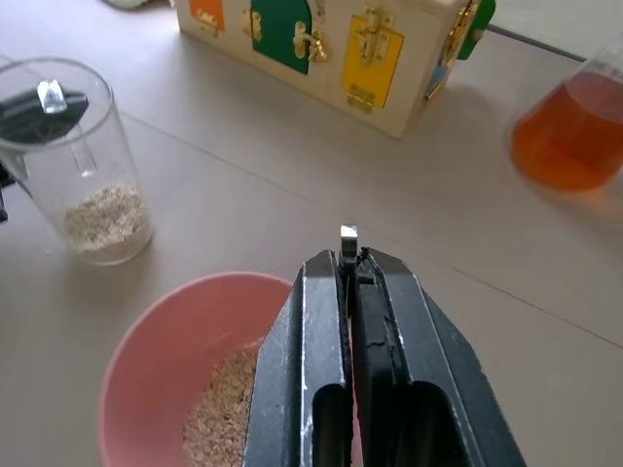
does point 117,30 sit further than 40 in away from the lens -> Nope
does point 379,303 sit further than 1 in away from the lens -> Yep
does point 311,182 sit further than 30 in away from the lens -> Nope
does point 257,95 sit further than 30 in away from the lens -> Nope
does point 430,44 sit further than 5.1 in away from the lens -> Yep
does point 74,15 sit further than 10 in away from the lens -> Yep
